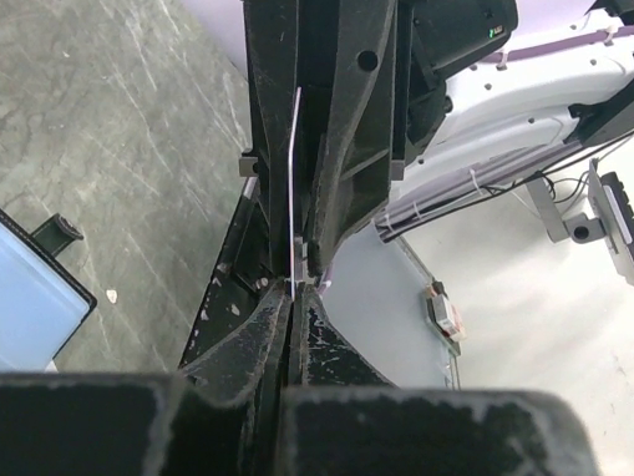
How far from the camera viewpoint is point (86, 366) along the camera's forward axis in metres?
0.31

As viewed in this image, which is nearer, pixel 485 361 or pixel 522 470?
pixel 522 470

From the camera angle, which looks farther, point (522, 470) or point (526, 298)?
point (526, 298)

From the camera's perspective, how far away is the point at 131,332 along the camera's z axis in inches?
13.83

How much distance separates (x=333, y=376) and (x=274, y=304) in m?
0.05

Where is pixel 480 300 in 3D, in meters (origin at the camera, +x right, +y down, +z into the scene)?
(0.365, 0.140, 1.089)

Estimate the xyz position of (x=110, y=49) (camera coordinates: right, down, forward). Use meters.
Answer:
(-0.199, -0.182, 0.465)

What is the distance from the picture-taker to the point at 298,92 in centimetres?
18.1

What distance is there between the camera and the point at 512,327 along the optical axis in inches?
43.73

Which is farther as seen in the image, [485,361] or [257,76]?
[485,361]

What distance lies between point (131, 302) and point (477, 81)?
302mm

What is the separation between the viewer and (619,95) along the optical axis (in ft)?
1.32

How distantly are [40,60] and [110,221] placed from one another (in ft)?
0.47

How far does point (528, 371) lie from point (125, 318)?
107.1 centimetres

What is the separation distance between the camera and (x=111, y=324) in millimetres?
340

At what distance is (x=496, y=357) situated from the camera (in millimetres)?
1151

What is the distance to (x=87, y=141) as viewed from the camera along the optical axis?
1.286 ft
